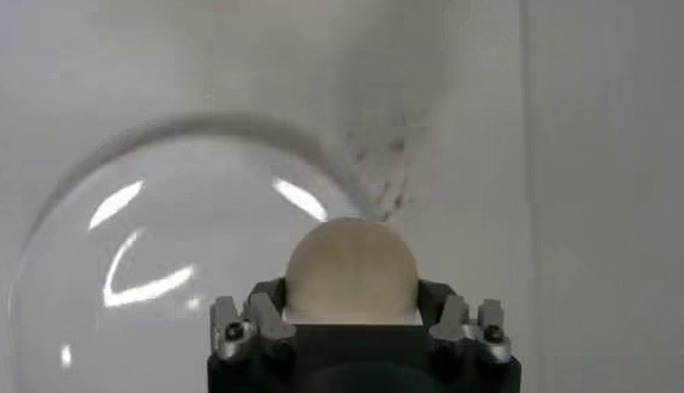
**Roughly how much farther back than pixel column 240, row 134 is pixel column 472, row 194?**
0.062 m

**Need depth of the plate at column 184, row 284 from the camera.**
0.338 m

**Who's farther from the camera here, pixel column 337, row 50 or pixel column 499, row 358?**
pixel column 337, row 50

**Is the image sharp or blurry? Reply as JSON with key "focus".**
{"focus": "blurry"}

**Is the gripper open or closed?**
The gripper looks open, with its two sides spread apart.

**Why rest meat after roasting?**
Resting lets the juices settle back through the meat, so less runs out when it is cut.

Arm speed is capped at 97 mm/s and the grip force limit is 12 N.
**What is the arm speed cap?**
The arm speed is capped at 97 mm/s.

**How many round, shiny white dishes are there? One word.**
One

